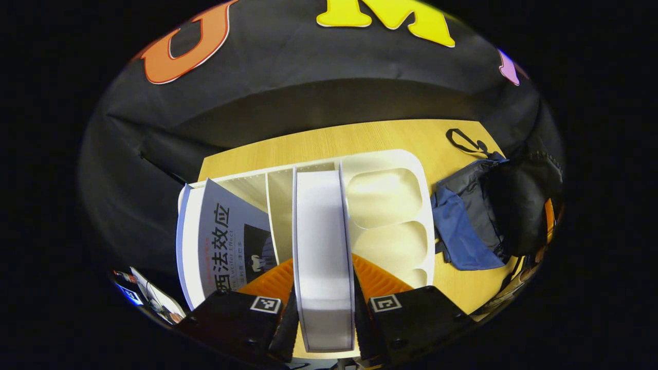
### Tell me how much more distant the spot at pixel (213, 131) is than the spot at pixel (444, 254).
~10.1 cm

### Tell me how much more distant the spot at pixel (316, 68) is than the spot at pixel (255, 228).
~7.9 cm

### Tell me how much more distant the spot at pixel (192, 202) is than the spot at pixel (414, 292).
~4.8 cm

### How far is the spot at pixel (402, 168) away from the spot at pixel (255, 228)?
~18.8 cm

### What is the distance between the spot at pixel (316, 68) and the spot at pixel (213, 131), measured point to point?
~33.3 cm

